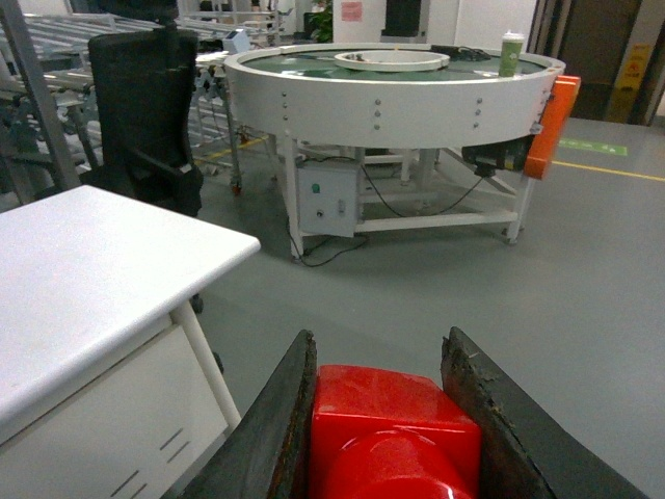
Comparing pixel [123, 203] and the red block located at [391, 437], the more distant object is pixel [123, 203].
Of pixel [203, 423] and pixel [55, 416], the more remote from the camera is pixel [203, 423].
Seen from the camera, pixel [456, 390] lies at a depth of 9.3 centimeters.
